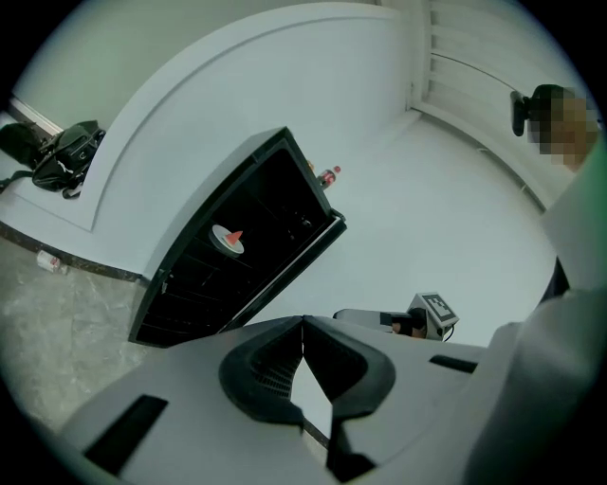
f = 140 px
Find how much deeper the spot at pixel 378,242 is than the spot at pixel 328,210 in this image.
0.268m
Find how much deeper the spot at pixel 302,271 is than the spot at pixel 214,204 in this image.
0.263m
Find how much deeper the spot at pixel 319,113 is than the spot at pixel 383,316 in this image.
0.415m
Tell me how far into the scene the spot at pixel 287,262 sits, measured from the camera.
0.577m
Next, the distance between the spot at pixel 214,204 and the spot at pixel 328,210.
0.399m
what's the real distance the spot at pixel 302,271 to the spot at pixel 319,113
0.803m
